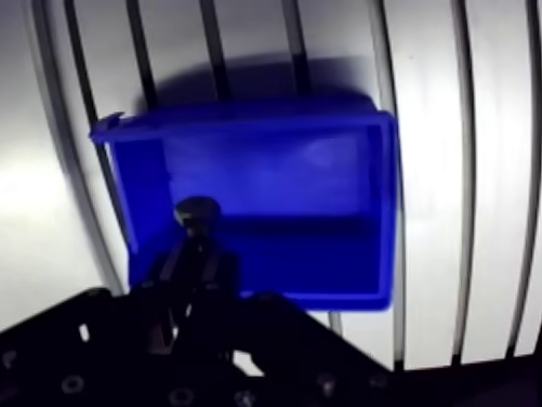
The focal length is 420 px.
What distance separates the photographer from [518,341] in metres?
0.289

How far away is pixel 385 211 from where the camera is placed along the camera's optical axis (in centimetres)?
19.1

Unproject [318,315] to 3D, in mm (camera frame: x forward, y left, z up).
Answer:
(303, -36, -84)

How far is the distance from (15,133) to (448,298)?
353mm

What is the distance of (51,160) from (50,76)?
0.063m

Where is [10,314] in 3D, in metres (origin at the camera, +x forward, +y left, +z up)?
(0.360, 0.273, -0.114)

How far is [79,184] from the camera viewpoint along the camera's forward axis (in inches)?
11.53

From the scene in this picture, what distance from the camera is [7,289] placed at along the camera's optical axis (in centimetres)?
34.5

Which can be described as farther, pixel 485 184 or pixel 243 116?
pixel 485 184

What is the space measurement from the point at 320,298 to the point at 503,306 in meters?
0.167

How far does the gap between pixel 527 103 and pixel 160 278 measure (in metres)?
0.233

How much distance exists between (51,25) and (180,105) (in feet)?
0.397

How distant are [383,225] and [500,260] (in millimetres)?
133

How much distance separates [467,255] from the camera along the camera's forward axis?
0.275 metres

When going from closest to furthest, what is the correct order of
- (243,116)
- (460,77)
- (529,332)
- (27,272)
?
(243,116)
(460,77)
(529,332)
(27,272)

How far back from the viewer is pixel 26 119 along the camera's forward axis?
0.269 meters

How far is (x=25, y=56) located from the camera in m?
0.250

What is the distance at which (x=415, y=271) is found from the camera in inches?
10.93

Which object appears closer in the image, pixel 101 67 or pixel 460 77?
pixel 460 77

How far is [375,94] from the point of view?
237 mm

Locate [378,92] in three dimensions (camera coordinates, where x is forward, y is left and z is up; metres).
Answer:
(0.237, -0.064, 0.067)

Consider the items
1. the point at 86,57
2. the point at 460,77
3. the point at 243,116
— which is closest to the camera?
the point at 243,116
